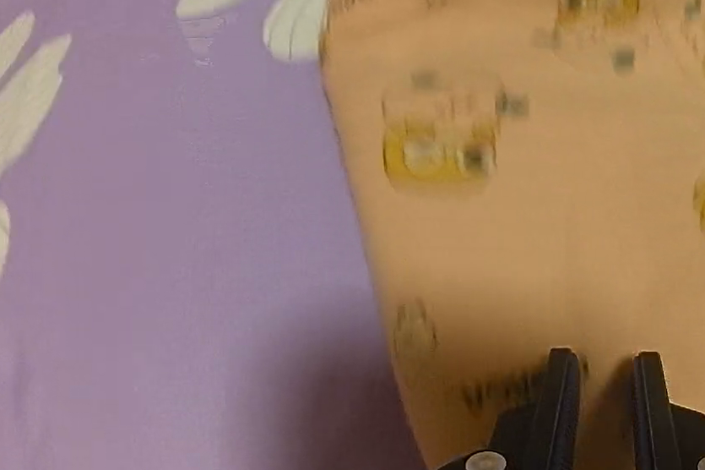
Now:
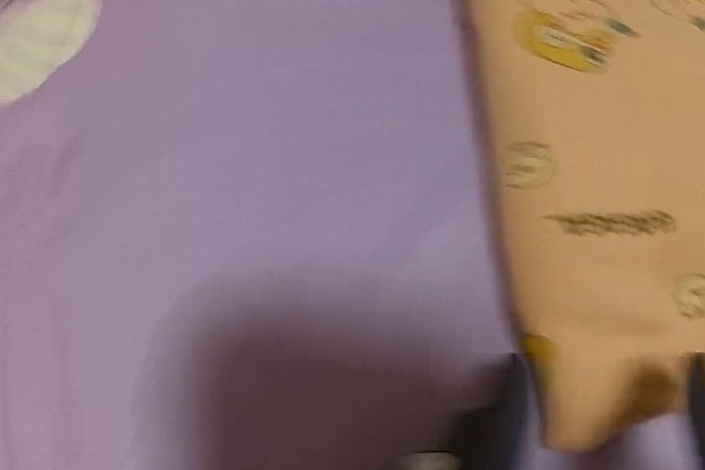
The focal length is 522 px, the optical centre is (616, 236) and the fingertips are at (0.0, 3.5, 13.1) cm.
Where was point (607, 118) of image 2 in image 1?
[497, 246]
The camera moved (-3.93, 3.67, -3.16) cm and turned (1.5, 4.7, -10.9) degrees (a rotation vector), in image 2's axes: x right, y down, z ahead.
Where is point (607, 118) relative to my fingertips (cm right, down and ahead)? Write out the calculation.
Match in image 1: (497, 246)
Lens distortion: small
With the camera's turn undone = (497, 246) rotated by (-1.5, -4.7, 10.9) degrees = (450, 233)
Parallax in x = 450 − 607 = -157 px
Pixels from centre = 450 − 616 = -166 px
Depth = (focal length × move right − pixels from centre × move ahead) ÷ parallax = (522 × (-3.93) − (-166) × (-3.16)) ÷ (-157) = (-2051.46 − 524.56) ÷ (-157) = -2576.02 ÷ (-157) = 16.4 cm
Right of the camera = (x − centre x) × depth ÷ focal length = (607 − 616) × 16.4 ÷ 522 = -0.3 cm
Down from the camera = (y − centre y) × depth ÷ focal length = (118 − 236) × 16.4 ÷ 522 = -3.7 cm
Offset = (right, down, depth) − fingertips = (-0.3, -3.7, 16.4) − (0.0, 3.5, 13.1) = (-0.3, -7.2, 3.3) cm
Between the fingers? no
